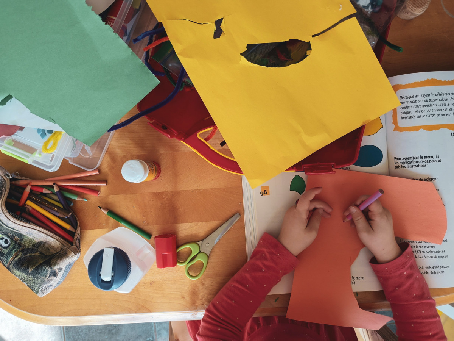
The red pencil at (x=61, y=182) — real length? Answer in a sentence.
Answer:
The length of the red pencil at (x=61, y=182) is about 16.5 cm.
the blue pipe cleaner at (x=154, y=106), width
Answer in a sentence.
Answer:
The breadth of the blue pipe cleaner at (x=154, y=106) is about 0.6 cm.
Next: overall length of the scissors. Answer in a sentence.
Answer:
The physical length of the scissors comes to roughly 13.5 cm.
Looking at the picture, what's the actual width of the white glue container at (x=118, y=260)? Answer in a sentence.
Answer:
The white glue container at (x=118, y=260) measures 10.2 cm across.
how wide would u say the red pencil at (x=61, y=182) is
Answer in a sentence.
Answer:
The breadth of the red pencil at (x=61, y=182) is about 0.8 cm.
